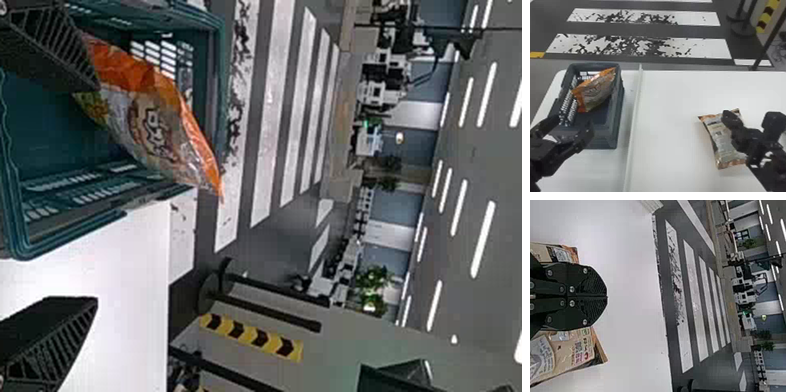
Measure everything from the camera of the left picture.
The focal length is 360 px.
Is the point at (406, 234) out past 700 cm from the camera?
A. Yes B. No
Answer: A
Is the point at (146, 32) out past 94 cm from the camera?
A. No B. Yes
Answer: A
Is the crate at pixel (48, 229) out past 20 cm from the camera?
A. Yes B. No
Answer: A
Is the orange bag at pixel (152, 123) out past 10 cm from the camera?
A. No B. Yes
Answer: B
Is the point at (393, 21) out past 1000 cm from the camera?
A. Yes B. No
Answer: B
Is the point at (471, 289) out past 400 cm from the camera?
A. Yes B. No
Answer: A
